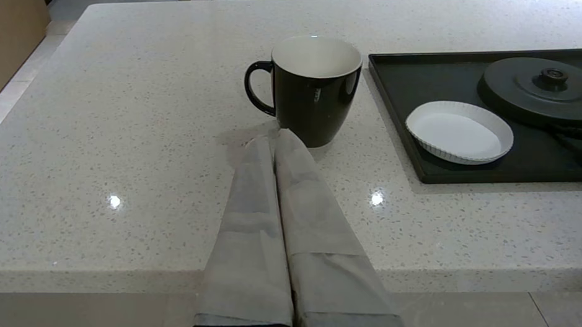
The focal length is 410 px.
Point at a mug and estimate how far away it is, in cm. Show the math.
Pixel: (313, 65)
Opposite edges: (277, 120), (337, 39)
Size in the image = √((337 − 277)² + (120 − 39)²) = 101 px
True size ≈ 11.1 cm
Depth = focal length × true size / size in the image = 410 × 11.1 / 101 = 45.1 cm
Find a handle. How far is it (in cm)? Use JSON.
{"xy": [263, 64], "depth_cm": 42.5}
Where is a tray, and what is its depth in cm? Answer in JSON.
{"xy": [421, 78], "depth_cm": 55.5}
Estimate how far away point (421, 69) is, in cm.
57.4
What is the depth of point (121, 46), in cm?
66.0
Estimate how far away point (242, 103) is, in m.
0.527
